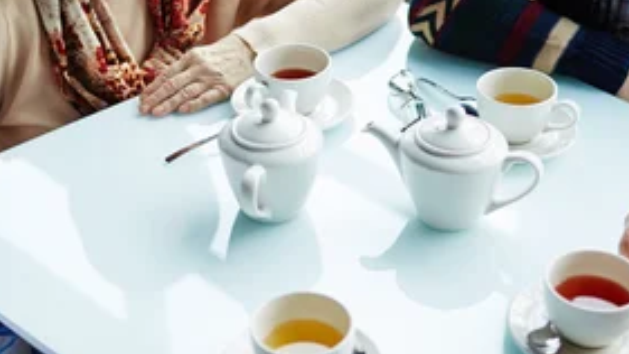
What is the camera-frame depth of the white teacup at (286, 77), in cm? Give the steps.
Opposite edges: (255, 75), (330, 75)
Physical span parallel to the image plane ≈ 11.2 cm
Apparent span = 330 - 255 = 75 px
Focal length ≈ 1140 px
Distance = focal length × physical span / apparent span = 1140 × 11.2 / 75 = 170.2 cm
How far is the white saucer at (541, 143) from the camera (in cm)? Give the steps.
Opposite edges: (511, 151), (574, 126)
Physical span parallel to the image plane ≈ 9.6 cm
Apparent span = √((574 - 511)² + (151 - 126)²) = 68 px
Distance = focal length × physical span / apparent span = 1140 × 9.6 / 68 = 160.9 cm
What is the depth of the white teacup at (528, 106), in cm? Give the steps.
Opposite edges: (477, 108), (579, 109)
Physical span parallel to the image plane ≈ 14.7 cm
Apparent span = √((579 - 477)² + (109 - 108)²) = 102 px
Distance = focal length × physical span / apparent span = 1140 × 14.7 / 102 = 164.3 cm
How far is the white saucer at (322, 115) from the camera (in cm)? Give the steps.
Opposite edges: (229, 103), (354, 105)
Physical span parallel to the image plane ≈ 18.8 cm
Apparent span = √((354 - 229)² + (105 - 103)²) = 125 px
Distance = focal length × physical span / apparent span = 1140 × 18.8 / 125 = 171.5 cm
